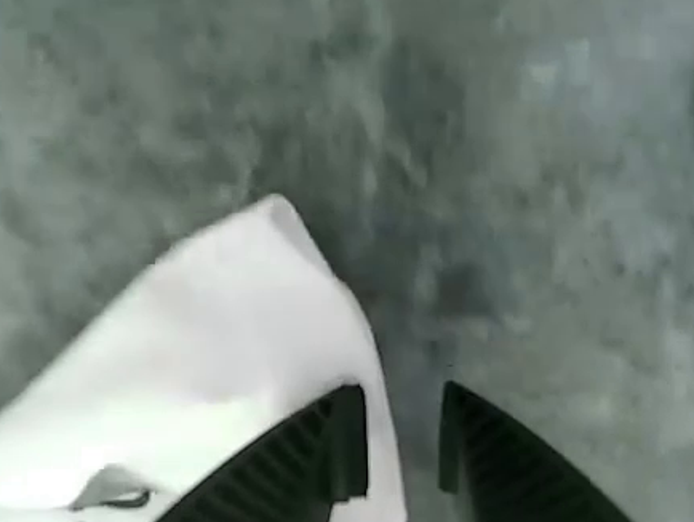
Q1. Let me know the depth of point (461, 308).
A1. about 0.131 m

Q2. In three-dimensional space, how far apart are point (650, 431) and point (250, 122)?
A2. about 0.095 m

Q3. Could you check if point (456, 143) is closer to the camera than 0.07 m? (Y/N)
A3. N

